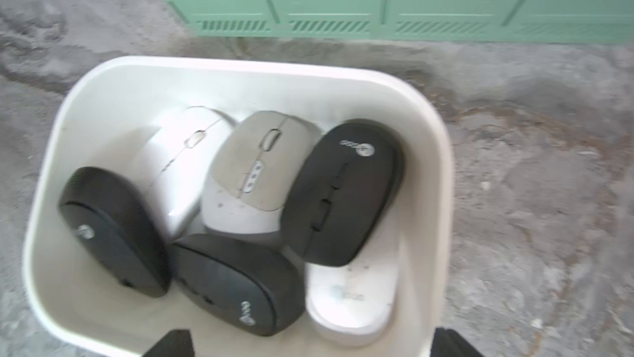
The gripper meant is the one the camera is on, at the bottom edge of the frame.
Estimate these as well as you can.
distance from fingertips to the oval black mouse located at (102, 207) in millimetres?
Answer: 165 mm
The white storage box located at (73, 303) — how far ahead of the fingertips along the approach axis in millimetres?
Answer: 67 mm
My fingers vs the white storage box located at (73, 303): how far apart, left to right in millimetres?
Answer: Left 155 mm
